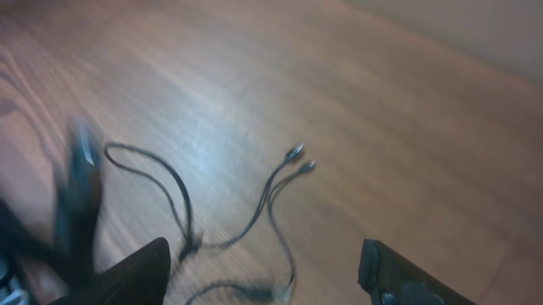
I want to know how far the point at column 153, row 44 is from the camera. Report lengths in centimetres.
The camera is 57.9 cm from the point at column 153, row 44.
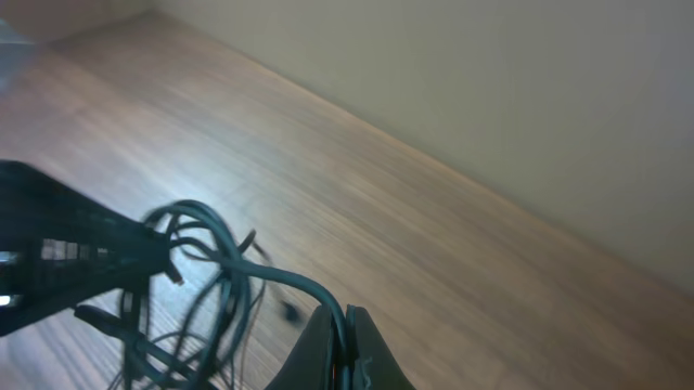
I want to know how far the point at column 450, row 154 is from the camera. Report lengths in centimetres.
The camera is 68.8 cm from the point at column 450, row 154.
